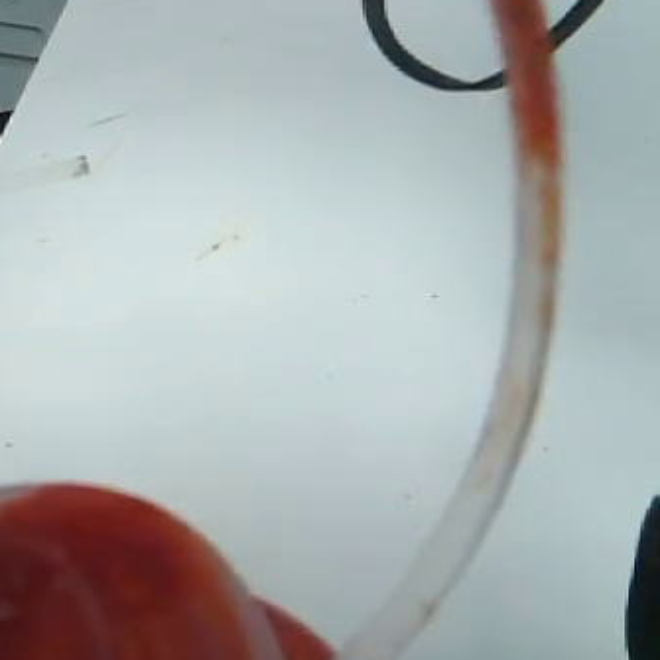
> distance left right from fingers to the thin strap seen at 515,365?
right 9.7 cm
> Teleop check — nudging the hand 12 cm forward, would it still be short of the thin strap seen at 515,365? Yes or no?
yes
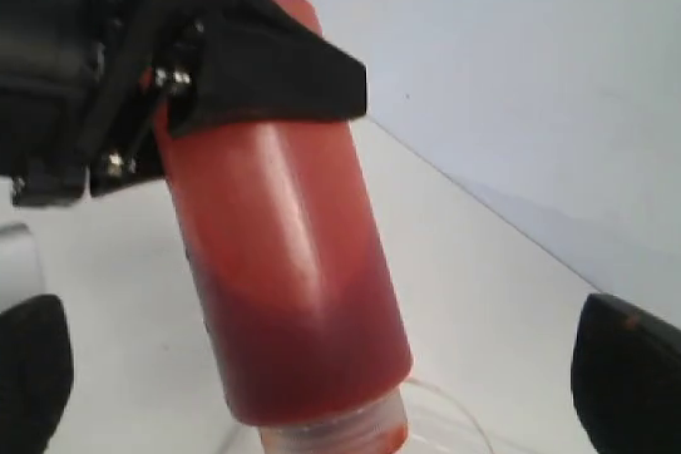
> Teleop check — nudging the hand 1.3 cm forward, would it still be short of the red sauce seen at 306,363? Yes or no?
yes
